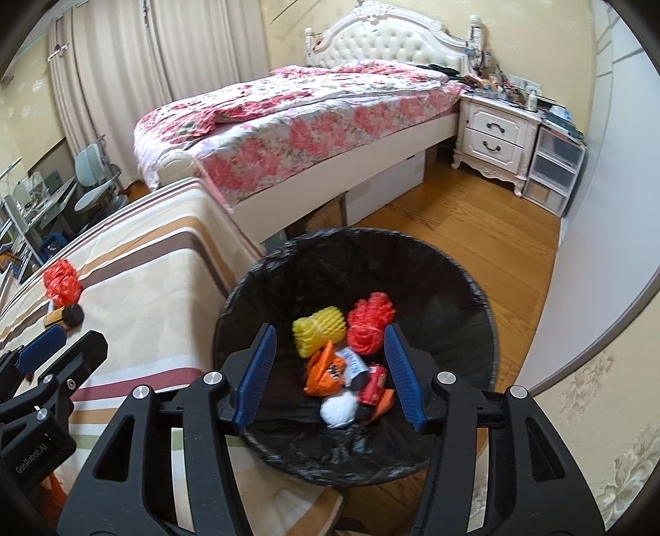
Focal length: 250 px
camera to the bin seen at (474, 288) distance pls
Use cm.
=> 23.0 centimetres
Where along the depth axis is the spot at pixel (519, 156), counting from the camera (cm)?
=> 112.0 centimetres
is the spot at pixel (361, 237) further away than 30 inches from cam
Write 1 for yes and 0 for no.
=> 0
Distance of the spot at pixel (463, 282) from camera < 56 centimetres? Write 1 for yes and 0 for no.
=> 1
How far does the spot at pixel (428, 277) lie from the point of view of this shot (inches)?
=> 11.0 inches
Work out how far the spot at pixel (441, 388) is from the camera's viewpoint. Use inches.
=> 2.7 inches
